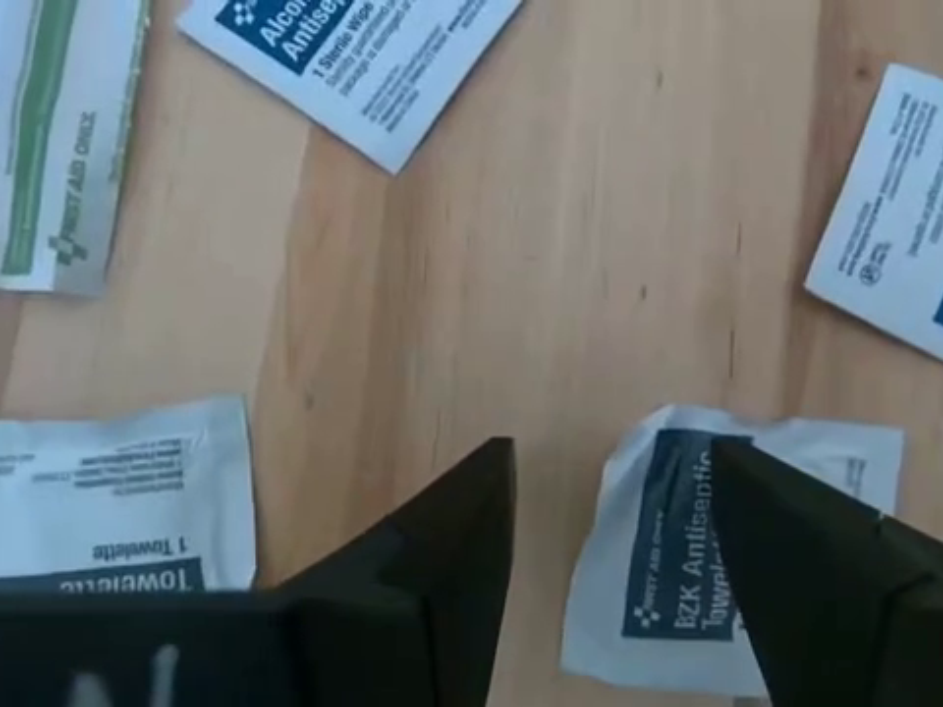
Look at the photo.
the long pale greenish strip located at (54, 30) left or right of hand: left
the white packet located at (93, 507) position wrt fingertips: 3.5 inches left / 0.2 inches down / 0.2 inches back
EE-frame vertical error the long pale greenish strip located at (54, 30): 2.9 inches up
